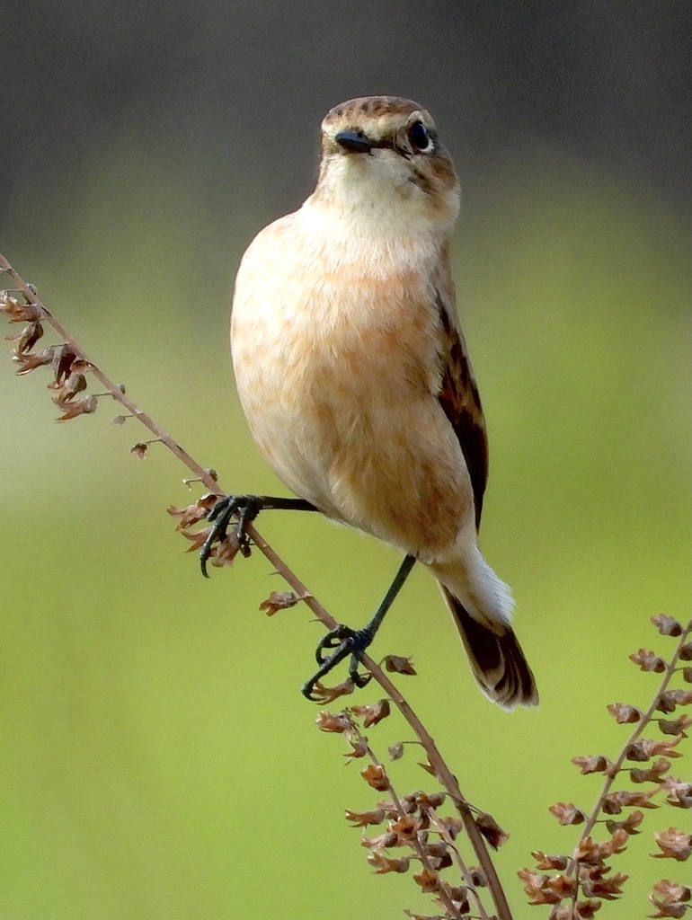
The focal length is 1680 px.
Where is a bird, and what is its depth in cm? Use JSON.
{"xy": [373, 376], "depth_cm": 30.0}
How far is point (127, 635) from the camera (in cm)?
43.8
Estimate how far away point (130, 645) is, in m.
0.439
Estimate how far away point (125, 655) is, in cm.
43.5
